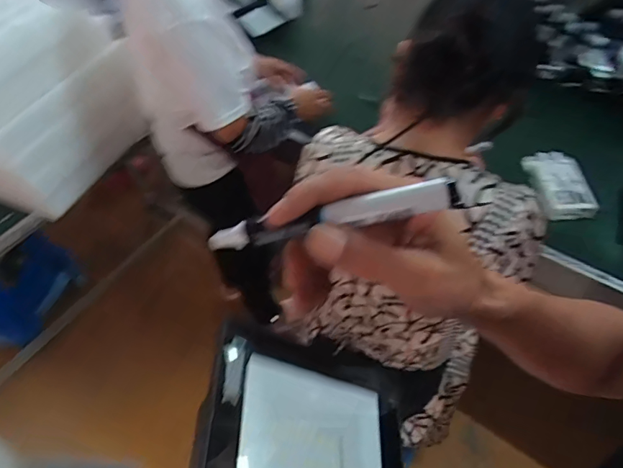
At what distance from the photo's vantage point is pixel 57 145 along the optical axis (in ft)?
3.493

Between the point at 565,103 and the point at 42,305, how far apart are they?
2.123 metres

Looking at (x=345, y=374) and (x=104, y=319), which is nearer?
(x=345, y=374)

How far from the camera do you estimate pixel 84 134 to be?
1078mm

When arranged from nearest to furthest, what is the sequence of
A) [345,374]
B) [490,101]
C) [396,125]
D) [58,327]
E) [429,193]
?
1. [429,193]
2. [490,101]
3. [396,125]
4. [345,374]
5. [58,327]

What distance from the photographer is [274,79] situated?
4.230ft

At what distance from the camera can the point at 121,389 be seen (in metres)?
2.457

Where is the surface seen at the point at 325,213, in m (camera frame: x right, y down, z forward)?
(0.007, -0.011, 0.236)

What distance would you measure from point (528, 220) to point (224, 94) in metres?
0.621

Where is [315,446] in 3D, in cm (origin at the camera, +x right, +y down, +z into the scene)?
(0.2, 11.5, 25.0)

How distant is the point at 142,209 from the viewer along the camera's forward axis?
81.80 inches

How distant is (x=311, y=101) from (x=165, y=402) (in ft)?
6.822

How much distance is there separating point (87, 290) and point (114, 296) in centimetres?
13.3

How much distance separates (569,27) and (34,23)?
4.752ft

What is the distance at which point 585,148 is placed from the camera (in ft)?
3.765

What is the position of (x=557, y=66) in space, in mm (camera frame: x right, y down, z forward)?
(694, -471, 1299)

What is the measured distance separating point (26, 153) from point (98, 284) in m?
1.206

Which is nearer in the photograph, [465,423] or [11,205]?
[11,205]

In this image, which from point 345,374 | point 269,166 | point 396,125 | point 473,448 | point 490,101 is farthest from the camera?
point 473,448

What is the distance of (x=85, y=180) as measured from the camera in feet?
3.716

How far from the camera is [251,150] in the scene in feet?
3.389

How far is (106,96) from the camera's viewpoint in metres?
1.006

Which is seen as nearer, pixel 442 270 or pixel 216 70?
pixel 442 270
